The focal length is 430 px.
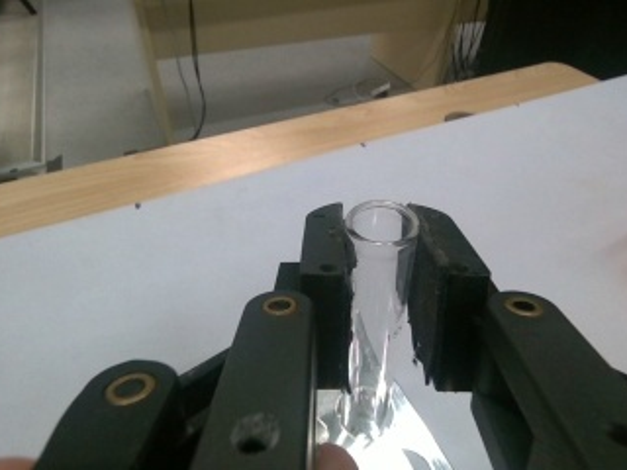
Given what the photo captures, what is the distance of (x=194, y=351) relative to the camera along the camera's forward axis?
0.770 ft

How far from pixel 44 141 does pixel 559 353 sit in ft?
6.42

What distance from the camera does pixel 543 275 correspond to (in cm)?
28.0

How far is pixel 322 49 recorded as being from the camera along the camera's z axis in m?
2.27

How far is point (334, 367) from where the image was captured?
0.276 ft

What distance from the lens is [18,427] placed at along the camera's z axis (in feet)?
0.67

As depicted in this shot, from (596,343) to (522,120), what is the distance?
271mm

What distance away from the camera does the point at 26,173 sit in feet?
4.91

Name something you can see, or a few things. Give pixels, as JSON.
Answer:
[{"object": "clear glass test tube", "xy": [381, 294]}]

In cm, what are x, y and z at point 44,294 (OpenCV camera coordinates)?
(-16.3, 3.6, 26.1)

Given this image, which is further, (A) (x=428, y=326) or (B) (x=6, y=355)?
(B) (x=6, y=355)

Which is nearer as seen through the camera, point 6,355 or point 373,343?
point 373,343

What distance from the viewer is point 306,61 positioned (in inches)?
84.78

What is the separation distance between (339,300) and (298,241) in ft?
0.72

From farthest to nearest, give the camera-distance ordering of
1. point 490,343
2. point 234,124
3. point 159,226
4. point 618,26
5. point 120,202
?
point 234,124 > point 618,26 > point 120,202 > point 159,226 > point 490,343

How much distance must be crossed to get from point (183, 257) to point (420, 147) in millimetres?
234

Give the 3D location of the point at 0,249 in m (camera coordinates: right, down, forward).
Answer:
(-0.207, 0.010, 0.288)

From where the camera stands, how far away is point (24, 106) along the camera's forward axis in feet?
6.09
